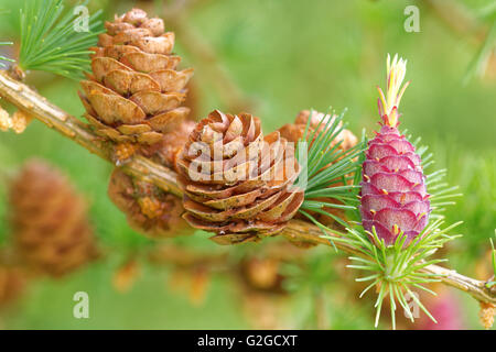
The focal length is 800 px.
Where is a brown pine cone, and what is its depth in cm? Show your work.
Pixel: (135, 85)
Opposite edges: (130, 155), (138, 9)
Size in the image = √((138 - 130)² + (155 - 9)²) = 146 px
Actual size ≈ 3.0 cm
Depth = focal length · actual size / size in the image = 800 · 3.0 / 146 = 16.4 cm
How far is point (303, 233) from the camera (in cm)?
16.5
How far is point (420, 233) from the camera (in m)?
0.156
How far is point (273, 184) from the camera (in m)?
0.157
